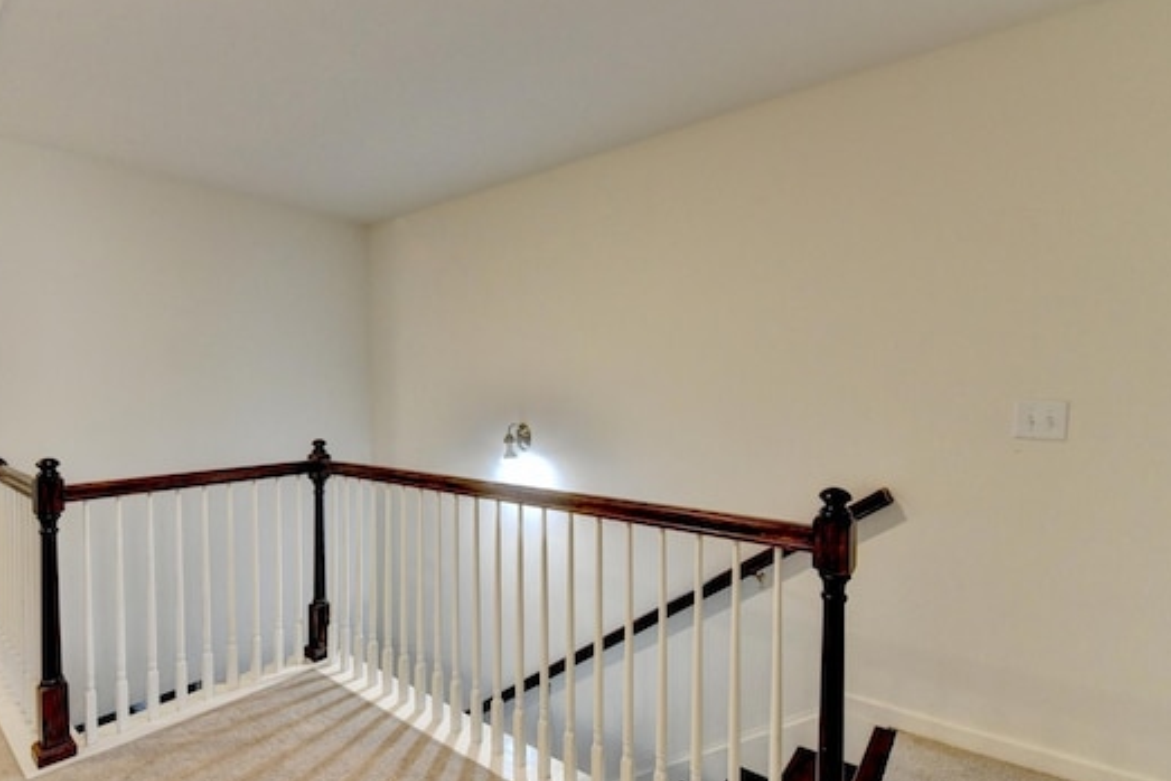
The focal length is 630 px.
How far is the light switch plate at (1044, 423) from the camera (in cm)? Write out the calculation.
Endpoints: (1014, 420), (1068, 420)
Physical span: about 16.2 cm
Apparent span = 1068 - 1014 = 54 px
Depth = focal length * physical span / apparent span = 630 * 16.2 / 54 = 189.0 cm
